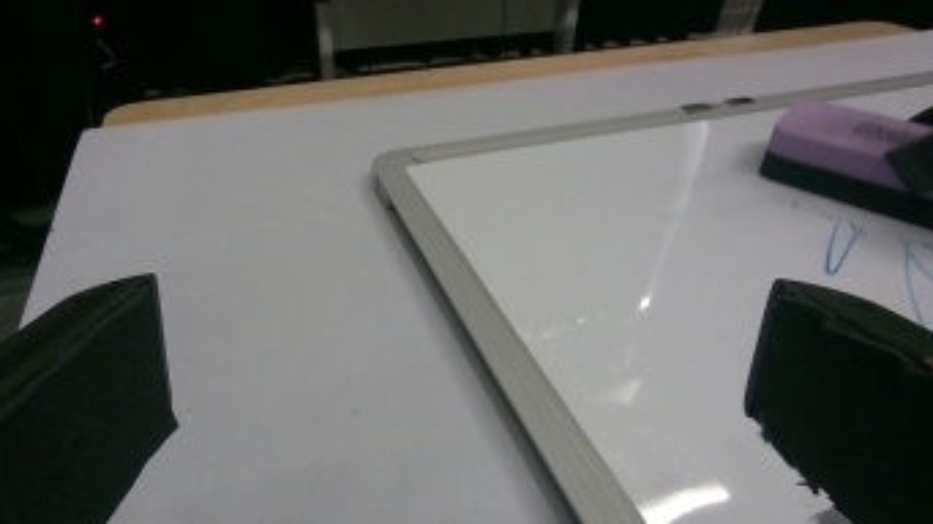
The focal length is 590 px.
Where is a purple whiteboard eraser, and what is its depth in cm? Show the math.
Position in the image: (833, 140)
Opposite edges: (867, 209), (894, 120)
Apparent size = √((894 - 867)² + (209 - 120)²) = 93 px
Actual size ≈ 4.7 cm
Depth = focal length · actual size / apparent size = 590 · 4.7 / 93 = 29.8 cm
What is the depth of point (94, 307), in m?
0.075
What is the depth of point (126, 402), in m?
0.077
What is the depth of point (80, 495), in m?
0.068
